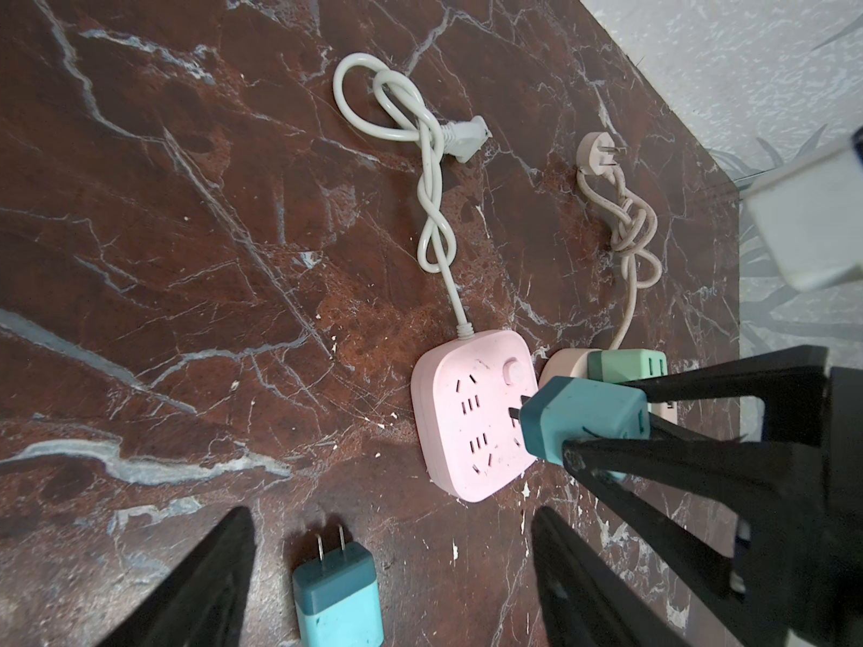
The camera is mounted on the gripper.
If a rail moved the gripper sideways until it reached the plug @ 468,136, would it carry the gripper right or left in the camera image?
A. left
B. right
B
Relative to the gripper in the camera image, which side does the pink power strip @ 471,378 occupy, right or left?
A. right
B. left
A
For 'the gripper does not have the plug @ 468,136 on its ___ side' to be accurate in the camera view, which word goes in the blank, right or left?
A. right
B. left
B
